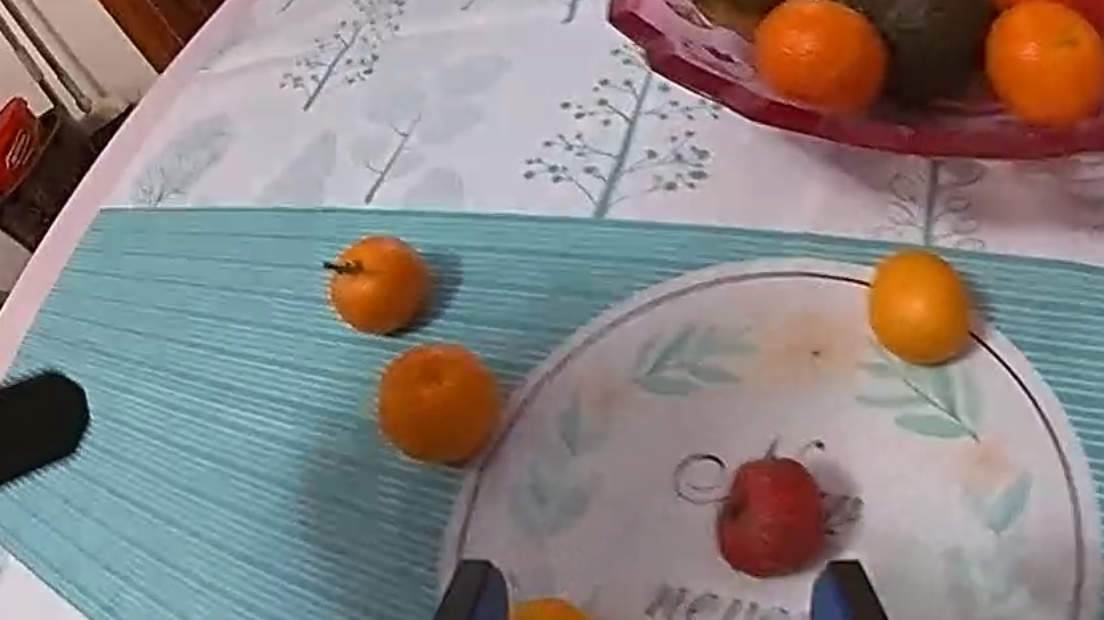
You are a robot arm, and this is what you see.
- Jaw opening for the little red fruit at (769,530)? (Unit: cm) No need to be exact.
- 3 cm
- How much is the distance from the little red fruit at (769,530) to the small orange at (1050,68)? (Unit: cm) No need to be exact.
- 18 cm
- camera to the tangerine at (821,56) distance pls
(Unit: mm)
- 247 mm
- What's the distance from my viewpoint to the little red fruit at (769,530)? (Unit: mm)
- 211 mm
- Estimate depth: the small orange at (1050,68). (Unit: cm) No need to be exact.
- 24 cm
